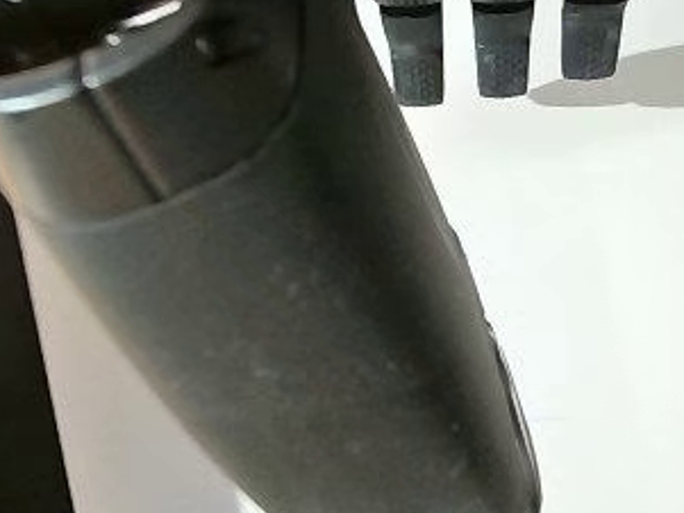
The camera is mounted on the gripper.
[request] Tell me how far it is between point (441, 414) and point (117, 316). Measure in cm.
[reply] Approx. 3.3 centimeters
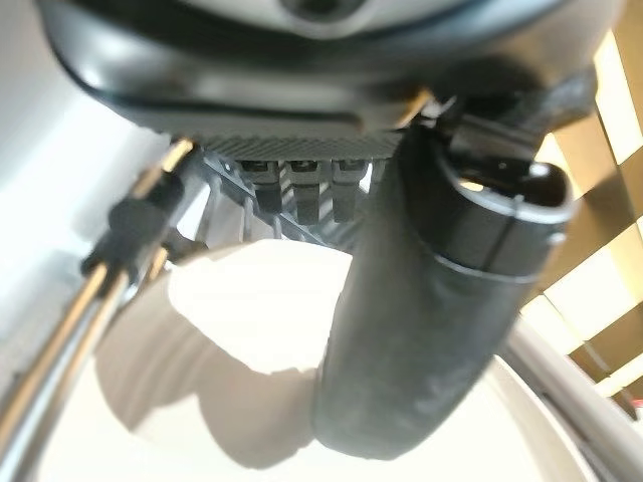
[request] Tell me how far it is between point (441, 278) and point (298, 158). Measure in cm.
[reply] Approx. 5.4 centimeters
